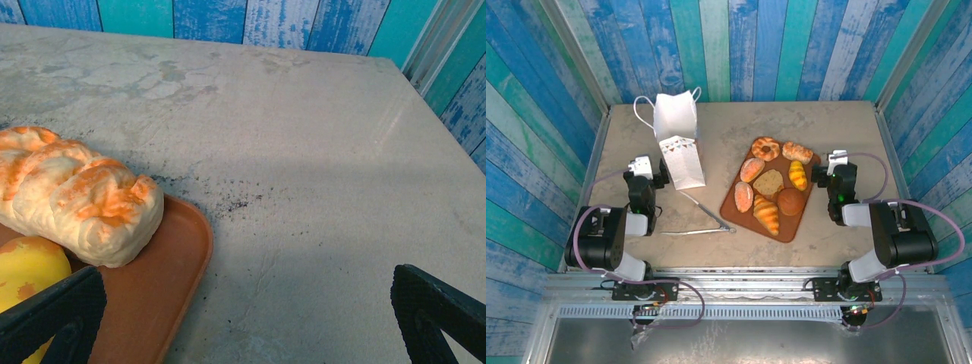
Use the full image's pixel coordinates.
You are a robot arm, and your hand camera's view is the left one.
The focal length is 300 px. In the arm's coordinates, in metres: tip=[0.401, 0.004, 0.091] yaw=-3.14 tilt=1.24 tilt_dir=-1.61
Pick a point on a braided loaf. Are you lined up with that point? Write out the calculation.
Braided loaf: pixel (84, 197)
Where the gripper would land, going straight down: (227, 350)
Offset right in the picture: about -0.081 m
Offset up in the picture: about 0.055 m
Picture right, in the arm's axes = (cos(yaw), sin(yaw)) = (cos(-3.14), sin(-3.14)) = (-1.000, -0.002)
Picture up, in the arm's axes = (-sin(yaw), cos(yaw)) = (0.002, -1.000)
Move = offset right * picture right + offset up * picture up = -0.081 * (-1.000, -0.002) + 0.055 * (0.002, -1.000) = (0.081, -0.055) m
New position = tip + move = (0.401, 0.004) + (0.081, -0.055) = (0.482, -0.051) m
Distance to move = sqrt(0.081^2 + (-0.055)^2) = 0.098 m
Lined up (within 0.02 m)? 0.098 >= 0.02, so no
